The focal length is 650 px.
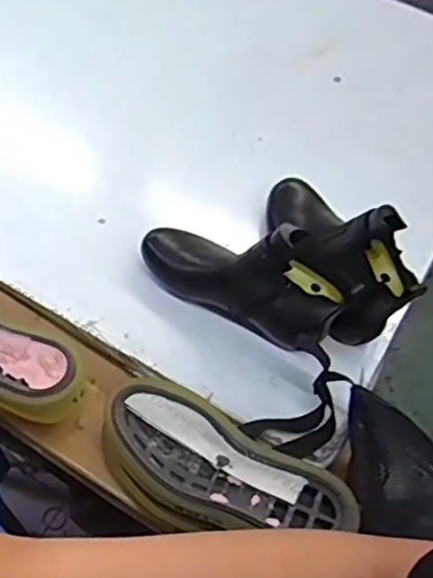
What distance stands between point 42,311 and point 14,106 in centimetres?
38.0

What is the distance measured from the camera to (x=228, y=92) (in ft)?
3.650

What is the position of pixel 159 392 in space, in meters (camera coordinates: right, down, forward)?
(-0.061, 0.112, 0.689)

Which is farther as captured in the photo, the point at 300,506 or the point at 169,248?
the point at 169,248

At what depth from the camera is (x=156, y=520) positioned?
26.15 inches

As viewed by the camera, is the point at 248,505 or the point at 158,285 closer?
the point at 248,505

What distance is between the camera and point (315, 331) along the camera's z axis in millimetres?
730

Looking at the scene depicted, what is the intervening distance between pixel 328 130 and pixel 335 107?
34 mm

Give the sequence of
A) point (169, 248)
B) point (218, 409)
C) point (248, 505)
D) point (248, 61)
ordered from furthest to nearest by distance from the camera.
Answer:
point (248, 61)
point (169, 248)
point (218, 409)
point (248, 505)

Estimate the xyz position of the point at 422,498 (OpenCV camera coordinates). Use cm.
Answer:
(20.2, 21.0, 67.1)

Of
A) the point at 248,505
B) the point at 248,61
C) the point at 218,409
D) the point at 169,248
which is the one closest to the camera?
the point at 248,505

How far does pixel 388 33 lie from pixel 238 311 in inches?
22.18

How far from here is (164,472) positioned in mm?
652

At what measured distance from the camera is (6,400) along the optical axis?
643 millimetres

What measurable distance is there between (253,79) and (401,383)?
53.9 cm

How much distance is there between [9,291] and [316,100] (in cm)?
58.7

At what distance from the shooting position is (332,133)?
3.547 ft

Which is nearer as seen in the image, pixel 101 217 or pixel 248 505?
pixel 248 505

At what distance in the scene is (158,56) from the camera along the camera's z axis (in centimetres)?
111.0

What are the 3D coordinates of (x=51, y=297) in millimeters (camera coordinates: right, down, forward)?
(-198, 11, 766)

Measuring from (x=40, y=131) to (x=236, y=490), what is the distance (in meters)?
0.583

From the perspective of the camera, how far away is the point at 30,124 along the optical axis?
0.957m

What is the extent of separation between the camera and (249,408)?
0.734 metres
